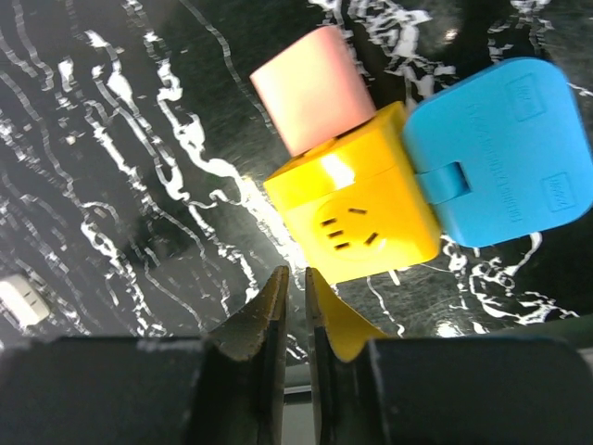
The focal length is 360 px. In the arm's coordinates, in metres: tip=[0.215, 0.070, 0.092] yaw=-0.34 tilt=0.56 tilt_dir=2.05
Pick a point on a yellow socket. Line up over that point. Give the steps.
Yellow socket: at (357, 222)
Spot straight below the gripper: (316, 247)
Gap right in the image ≈ 0.018 m
Gap up in the image ≈ 0.016 m
Image right, in the arm's axes = (cos(yaw), sin(yaw)) = (cos(-0.34), sin(-0.34)) = (0.943, -0.333)
Image up, in the arm's axes = (-sin(yaw), cos(yaw)) = (0.333, 0.943)
Move = gap right × image right + gap up × image up = 0.018 × (0.943, -0.333) + 0.016 × (0.333, 0.943) = (0.022, 0.009) m
New position = tip + move = (0.215, 0.070) + (0.022, 0.009) = (0.237, 0.079) m
Length of the move = √(0.022² + 0.009²) = 0.024 m
Already lined up (within 0.02 m)? 0.024 ≥ 0.02, so no
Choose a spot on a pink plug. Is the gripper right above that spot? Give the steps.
Pink plug: at (310, 88)
Spot straight below the gripper: (316, 247)
Gap right in the image ≈ -0.012 m
Gap up in the image ≈ 0.066 m
Image right, in the arm's axes = (cos(yaw), sin(yaw)) = (cos(-0.34), sin(-0.34)) = (0.943, -0.333)
Image up, in the arm's axes = (-sin(yaw), cos(yaw)) = (0.333, 0.943)
Move = gap right × image right + gap up × image up = -0.012 × (0.943, -0.333) + 0.066 × (0.333, 0.943) = (0.011, 0.066) m
New position = tip + move = (0.215, 0.070) + (0.011, 0.066) = (0.226, 0.136) m
Length of the move = √(0.011² + 0.066²) = 0.067 m
Lined up (within 0.02 m)? 0.067 ≥ 0.02, so no
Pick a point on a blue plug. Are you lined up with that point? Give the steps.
Blue plug: at (500, 153)
Spot straight below the gripper: (316, 247)
Gap right in the image ≈ 0.066 m
Gap up in the image ≈ 0.047 m
Image right, in the arm's axes = (cos(yaw), sin(yaw)) = (cos(-0.34), sin(-0.34)) = (0.943, -0.333)
Image up, in the arm's axes = (-sin(yaw), cos(yaw)) = (0.333, 0.943)
Move = gap right × image right + gap up × image up = 0.066 × (0.943, -0.333) + 0.047 × (0.333, 0.943) = (0.078, 0.022) m
New position = tip + move = (0.215, 0.070) + (0.078, 0.022) = (0.293, 0.092) m
Length of the move = √(0.078² + 0.022²) = 0.081 m
Lined up (within 0.02 m)? 0.081 ≥ 0.02, so no
